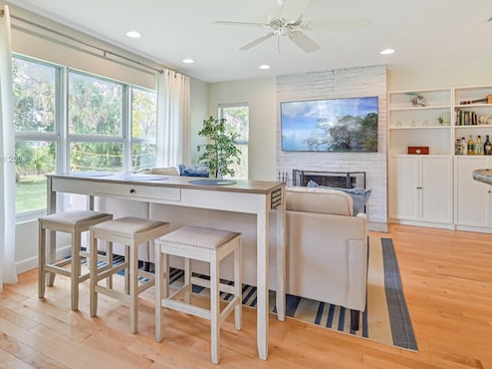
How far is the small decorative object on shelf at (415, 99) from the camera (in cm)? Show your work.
Edges: (405, 94), (426, 105)
Real span ≈ 36.8 cm
Span in pixels = √((426 - 405)² + (105 - 94)²) = 24 px
Focal length ≈ 300 px
Depth = focal length · real span / span in pixels = 300 · 36.8 / 24 = 460.0 cm
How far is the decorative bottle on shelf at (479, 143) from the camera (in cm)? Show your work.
Edges: (479, 135), (479, 155)
Real span ≈ 28.7 cm
Span in pixels = 155 - 135 = 20 px
Depth = focal length · real span / span in pixels = 300 · 28.7 / 20 = 430.5 cm
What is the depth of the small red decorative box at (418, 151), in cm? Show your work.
Edges: (407, 150), (429, 150)
Real span ≈ 33.6 cm
Span in pixels = 429 - 407 = 22 px
Depth = focal length · real span / span in pixels = 300 · 33.6 / 22 = 458.2 cm
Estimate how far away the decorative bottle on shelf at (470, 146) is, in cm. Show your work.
Edges: (470, 134), (470, 154)
Real span ≈ 29.0 cm
Span in pixels = 154 - 134 = 20 px
Depth = focal length · real span / span in pixels = 300 · 29.0 / 20 = 435.0 cm
